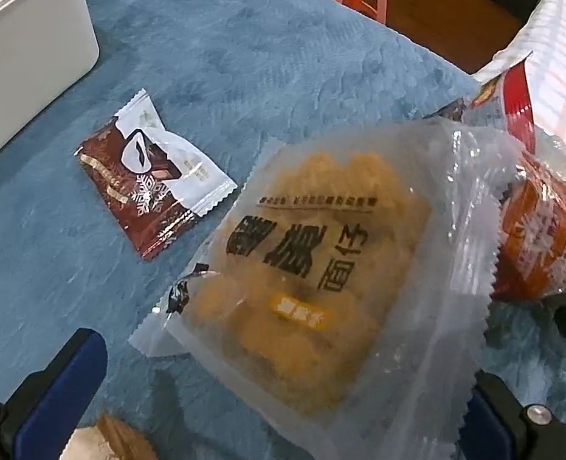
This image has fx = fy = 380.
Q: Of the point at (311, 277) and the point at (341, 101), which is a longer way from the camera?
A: The point at (341, 101)
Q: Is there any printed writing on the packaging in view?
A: Yes, there is.
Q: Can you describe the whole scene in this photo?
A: Several packaged items lie on a blue surface, with a large translucent bag of orange-brown contents in the middle. A small brown and white packet sits to its upper left, and a red package is partly visible on the right. Dark gripper tips show at the lower edges, and part of a white object is in the top left corner.
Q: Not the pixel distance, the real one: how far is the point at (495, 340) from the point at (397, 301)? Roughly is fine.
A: 102 mm
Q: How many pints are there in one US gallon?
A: There are eight pints in one US gallon.
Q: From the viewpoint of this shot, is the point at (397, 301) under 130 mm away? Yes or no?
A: Yes
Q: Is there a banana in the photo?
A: No, there isn't a banana in view.
